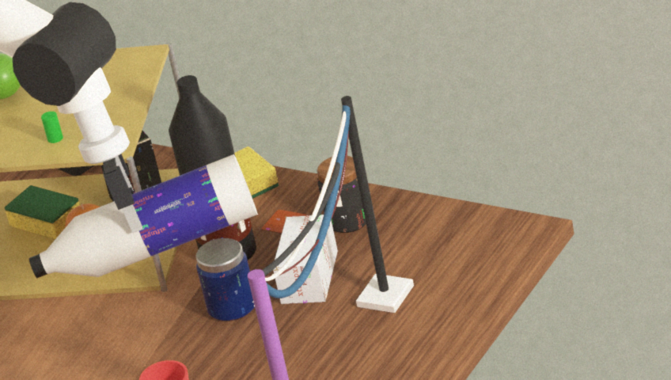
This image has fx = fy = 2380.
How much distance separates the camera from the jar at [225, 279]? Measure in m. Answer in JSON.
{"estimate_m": 3.45}
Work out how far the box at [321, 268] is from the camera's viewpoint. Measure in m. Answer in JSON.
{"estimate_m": 3.49}
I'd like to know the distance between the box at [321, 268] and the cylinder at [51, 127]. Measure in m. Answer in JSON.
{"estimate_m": 0.45}
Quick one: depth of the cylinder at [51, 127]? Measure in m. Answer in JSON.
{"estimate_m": 3.52}
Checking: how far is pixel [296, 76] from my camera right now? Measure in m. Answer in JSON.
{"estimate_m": 5.28}
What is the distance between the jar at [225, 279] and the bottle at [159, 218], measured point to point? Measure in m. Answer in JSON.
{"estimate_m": 0.28}
